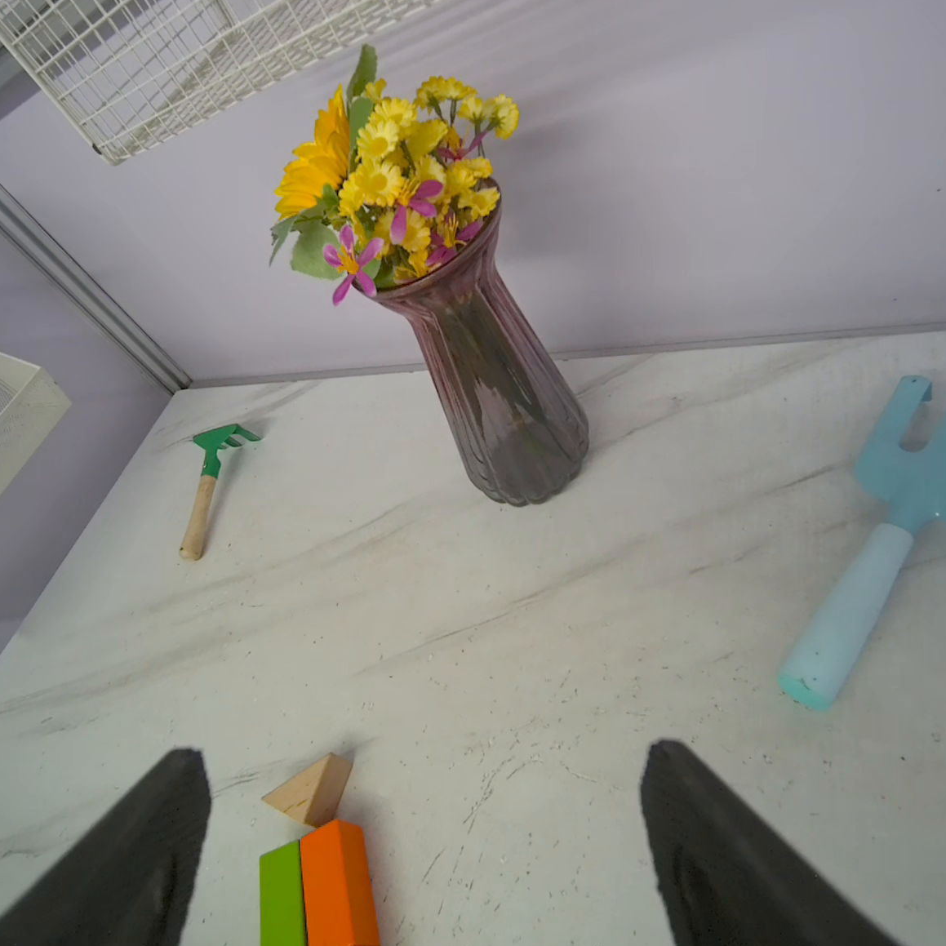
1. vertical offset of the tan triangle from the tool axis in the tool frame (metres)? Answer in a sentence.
Moving 0.250 m down aligns it.
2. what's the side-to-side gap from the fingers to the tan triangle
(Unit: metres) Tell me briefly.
Roughly 0.074 m to the left for the tan triangle.
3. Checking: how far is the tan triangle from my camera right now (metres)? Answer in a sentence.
The tan triangle sits about 0.353 m away.
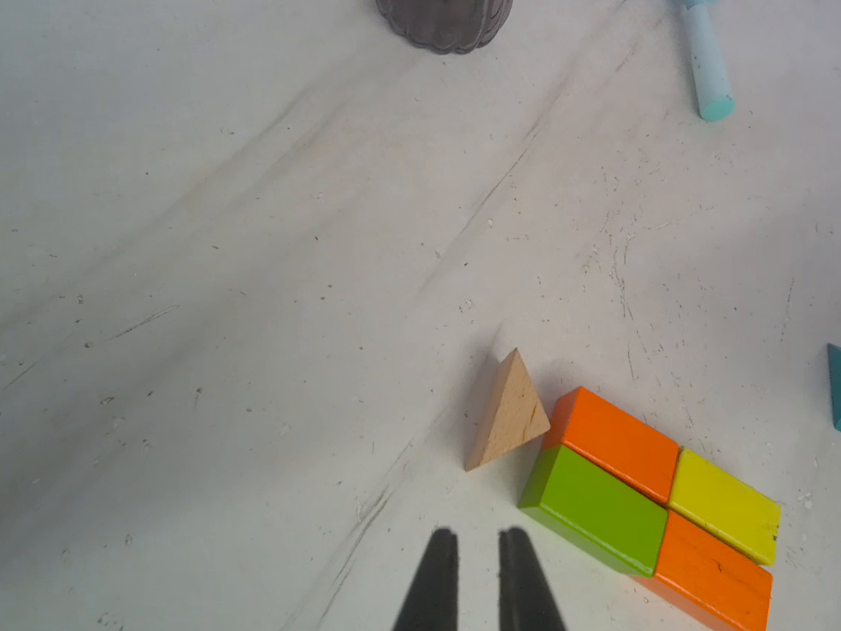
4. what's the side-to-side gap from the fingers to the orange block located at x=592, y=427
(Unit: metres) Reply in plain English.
Roughly 0.053 m to the right for the orange block located at x=592, y=427.
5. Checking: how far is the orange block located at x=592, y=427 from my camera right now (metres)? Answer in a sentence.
The orange block located at x=592, y=427 sits about 0.245 m away.
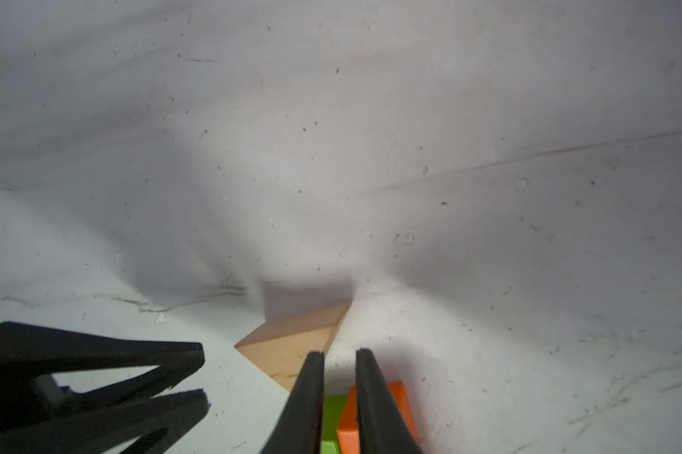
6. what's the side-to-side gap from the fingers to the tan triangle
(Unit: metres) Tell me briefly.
Roughly 0.028 m to the left for the tan triangle.
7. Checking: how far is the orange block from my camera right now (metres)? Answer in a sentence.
The orange block sits about 0.114 m away.
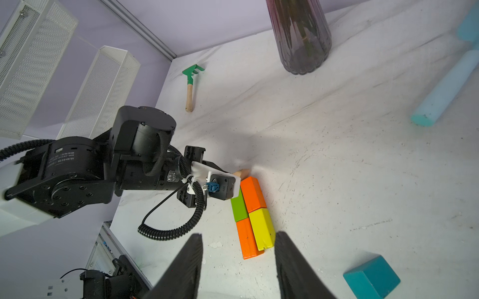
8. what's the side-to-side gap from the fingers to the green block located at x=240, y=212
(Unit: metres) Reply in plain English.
Roughly 0.006 m to the right for the green block located at x=240, y=212.
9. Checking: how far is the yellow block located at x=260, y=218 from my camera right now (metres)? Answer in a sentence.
The yellow block located at x=260, y=218 sits about 0.304 m away.
